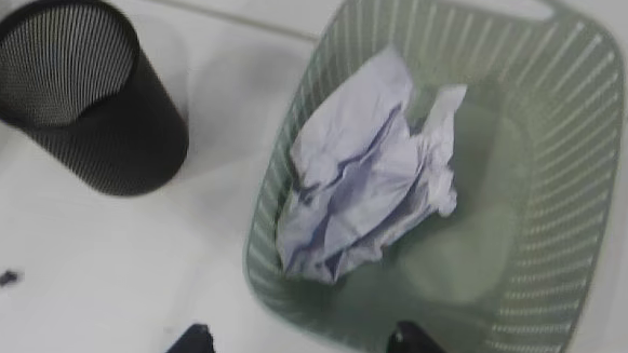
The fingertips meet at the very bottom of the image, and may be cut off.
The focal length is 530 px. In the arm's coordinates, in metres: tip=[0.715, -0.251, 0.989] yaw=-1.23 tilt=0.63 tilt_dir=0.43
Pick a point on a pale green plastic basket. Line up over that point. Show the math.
Pale green plastic basket: pixel (560, 204)
Where the gripper would land: (313, 335)
Gap right in the picture ~ 0.139 m
Gap up in the picture ~ 0.071 m
Picture right, in the arm's axes = (cos(yaw), sin(yaw)) = (cos(-1.23), sin(-1.23)) = (0.334, -0.942)
Picture up, in the arm's axes = (-sin(yaw), cos(yaw)) = (0.942, 0.334)
Move = gap right * picture right + gap up * picture up = 0.139 * (0.334, -0.942) + 0.071 * (0.942, 0.334) = (0.113, -0.107) m
Target = tip + move = (0.715, -0.251) + (0.113, -0.107) = (0.828, -0.358) m
Length of the move = sqrt(0.113**2 + (-0.107)**2) = 0.156 m
Lined up to begin with (within 0.02 m)? 0.156 >= 0.02, so no
